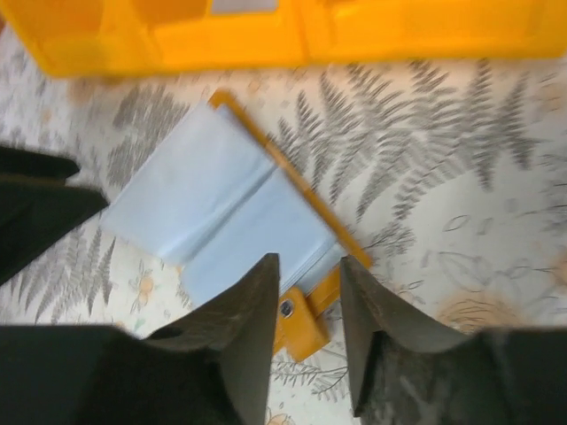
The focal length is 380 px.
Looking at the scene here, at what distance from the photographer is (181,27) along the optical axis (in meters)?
0.23

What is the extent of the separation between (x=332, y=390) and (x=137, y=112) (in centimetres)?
24.7

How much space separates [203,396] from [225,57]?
213mm

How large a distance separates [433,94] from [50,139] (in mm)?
331

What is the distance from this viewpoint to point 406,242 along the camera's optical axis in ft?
0.64

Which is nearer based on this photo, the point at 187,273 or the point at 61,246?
the point at 187,273

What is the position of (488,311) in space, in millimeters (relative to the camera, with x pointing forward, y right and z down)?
(170, 95, 46)

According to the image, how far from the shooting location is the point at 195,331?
0.248ft

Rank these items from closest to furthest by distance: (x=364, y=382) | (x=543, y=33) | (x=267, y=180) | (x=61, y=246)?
(x=364, y=382), (x=543, y=33), (x=267, y=180), (x=61, y=246)

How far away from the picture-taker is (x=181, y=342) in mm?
68

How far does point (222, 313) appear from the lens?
88 mm

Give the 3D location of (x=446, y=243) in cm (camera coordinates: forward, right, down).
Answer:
(18.4, 8.1, 1.5)

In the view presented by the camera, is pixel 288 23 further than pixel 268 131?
No

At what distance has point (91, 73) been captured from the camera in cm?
29.7

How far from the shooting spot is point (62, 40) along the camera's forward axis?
29.2cm

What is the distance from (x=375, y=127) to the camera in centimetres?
21.2

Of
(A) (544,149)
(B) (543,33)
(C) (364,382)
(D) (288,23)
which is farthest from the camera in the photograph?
(D) (288,23)

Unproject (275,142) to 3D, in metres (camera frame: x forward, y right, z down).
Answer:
(0.242, -0.004, -0.044)

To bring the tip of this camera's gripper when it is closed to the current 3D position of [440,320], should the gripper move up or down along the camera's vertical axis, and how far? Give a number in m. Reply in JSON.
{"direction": "down", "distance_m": 0.032}

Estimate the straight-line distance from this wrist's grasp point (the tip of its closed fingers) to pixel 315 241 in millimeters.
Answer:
56

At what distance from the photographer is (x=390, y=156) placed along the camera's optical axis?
0.20 meters

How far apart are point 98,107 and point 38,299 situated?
16.8 centimetres

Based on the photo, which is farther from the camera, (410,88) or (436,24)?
(410,88)

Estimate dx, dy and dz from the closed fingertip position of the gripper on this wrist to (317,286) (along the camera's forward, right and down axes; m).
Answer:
(0.055, 0.008, 0.020)

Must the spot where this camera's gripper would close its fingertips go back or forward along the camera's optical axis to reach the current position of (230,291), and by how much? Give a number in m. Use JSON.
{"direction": "back", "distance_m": 0.044}

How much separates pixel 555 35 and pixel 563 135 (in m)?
0.04

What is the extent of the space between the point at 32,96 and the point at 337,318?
14.47 inches
